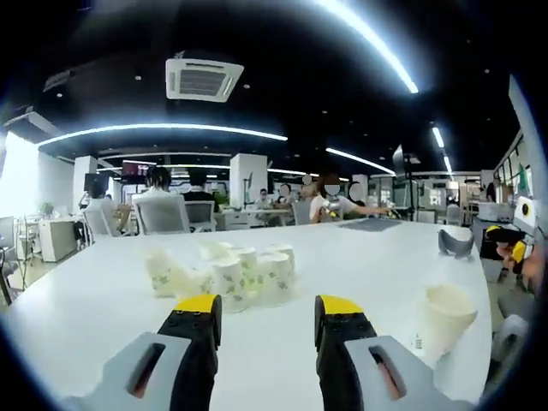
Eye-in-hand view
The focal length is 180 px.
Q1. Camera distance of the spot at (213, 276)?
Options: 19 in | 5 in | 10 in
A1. 10 in

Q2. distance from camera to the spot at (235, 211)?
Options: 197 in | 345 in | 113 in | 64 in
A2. 113 in

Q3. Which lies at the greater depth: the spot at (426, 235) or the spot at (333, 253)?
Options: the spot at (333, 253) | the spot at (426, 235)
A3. the spot at (426, 235)

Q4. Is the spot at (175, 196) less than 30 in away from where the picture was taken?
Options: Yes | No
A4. No

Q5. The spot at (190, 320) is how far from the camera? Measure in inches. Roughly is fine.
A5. 3 in.

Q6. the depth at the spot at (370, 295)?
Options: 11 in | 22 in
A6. 11 in

